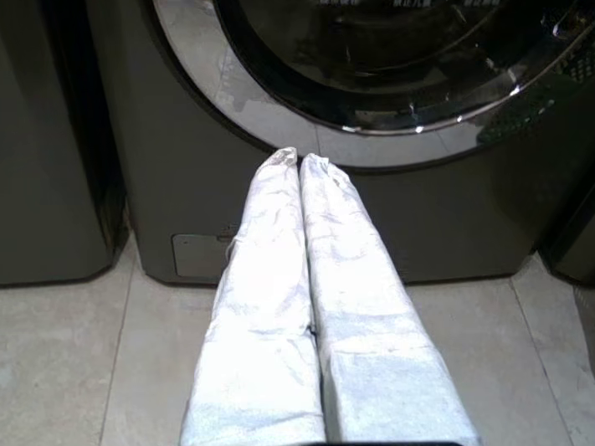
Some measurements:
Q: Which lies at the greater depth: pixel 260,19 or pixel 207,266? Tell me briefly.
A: It would be pixel 207,266.
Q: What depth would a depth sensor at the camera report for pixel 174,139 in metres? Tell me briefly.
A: The depth is 0.680 m.
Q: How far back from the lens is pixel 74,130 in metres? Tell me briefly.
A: I'd estimate 0.697 m.
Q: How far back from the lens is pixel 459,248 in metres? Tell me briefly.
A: Looks like 0.904 m.
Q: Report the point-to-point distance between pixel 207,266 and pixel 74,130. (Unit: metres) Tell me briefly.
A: The distance is about 0.305 m.
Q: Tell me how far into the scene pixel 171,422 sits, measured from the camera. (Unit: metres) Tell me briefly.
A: Depth: 0.791 m.
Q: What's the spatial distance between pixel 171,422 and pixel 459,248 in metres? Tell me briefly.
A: Close to 0.516 m.
